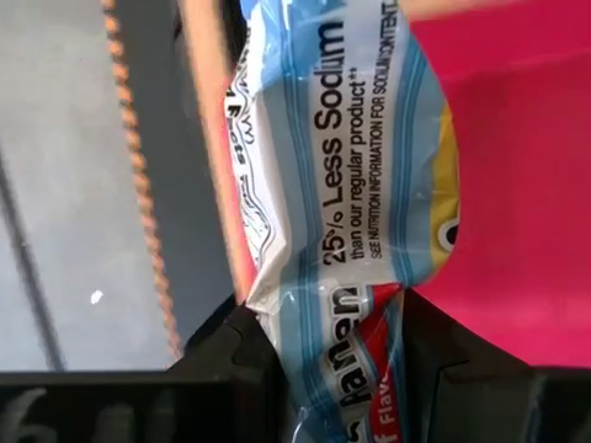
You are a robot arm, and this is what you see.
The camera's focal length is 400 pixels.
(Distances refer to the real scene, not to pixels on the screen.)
Input: Compute the norm of the vector from pixel (334, 287) to pixel (511, 273). Answer in a sentence.
Output: They're about 14 cm apart.
Input: How far does pixel (75, 289) sit from pixel (35, 70)? Answer in a sentence.
Output: My estimate is 74 cm.
Input: how about pixel (511, 273), is it farther than 7.2 cm from the camera
Answer yes or no.
Output: Yes.
Input: Could you estimate how far pixel (248, 311) is from the camera? Tell me briefly.
Output: About 8 cm from the camera.
